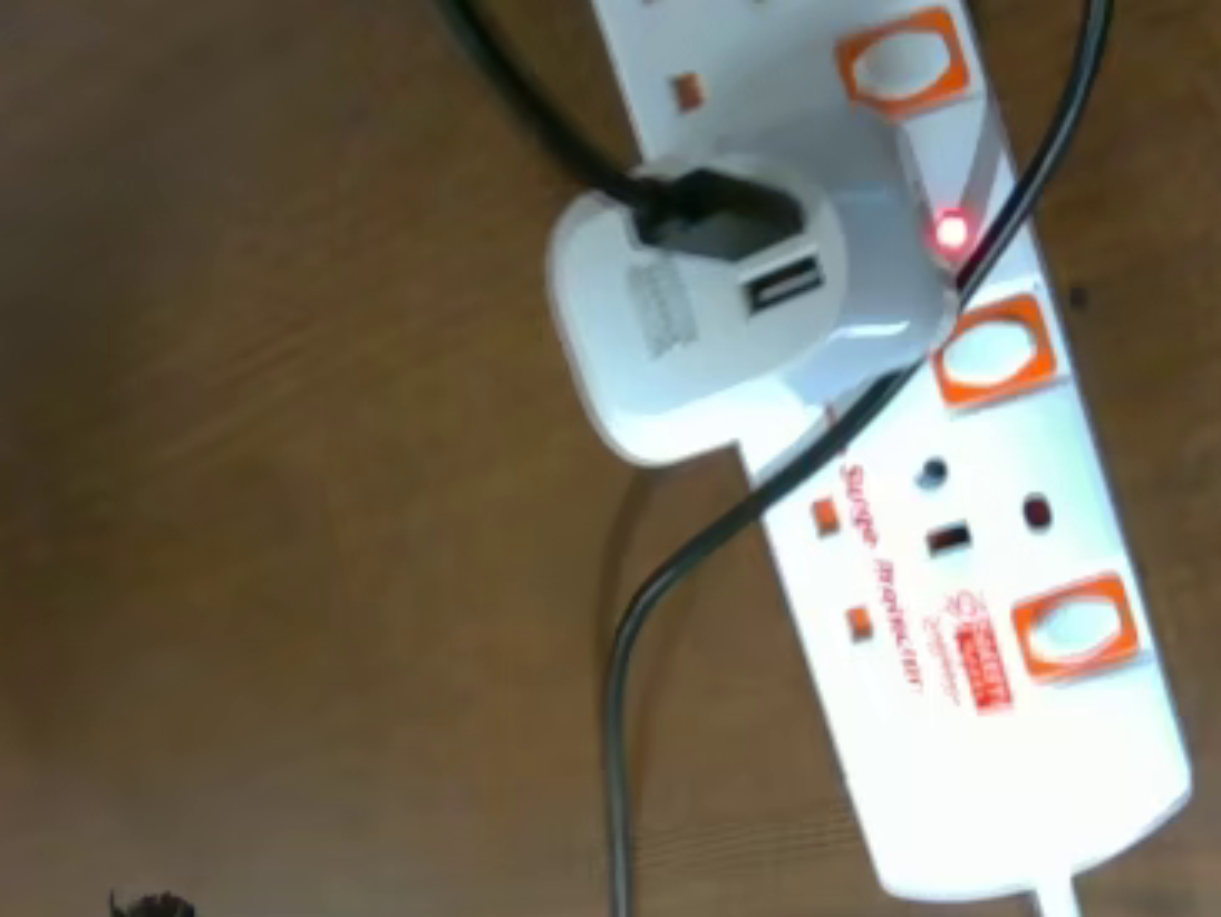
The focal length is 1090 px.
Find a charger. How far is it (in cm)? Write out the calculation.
Position in the image: (724, 302)
Edges: (566, 344), (932, 227)
Apparent span = √((932 − 566)² + (344 − 227)²) = 384 px
Physical span ≈ 6.6 cm
Distance = focal length × physical span / apparent span = 1090 × 6.6 / 384 = 18.7 cm
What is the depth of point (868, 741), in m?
0.221
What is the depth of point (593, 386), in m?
0.194
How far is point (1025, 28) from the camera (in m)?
0.210
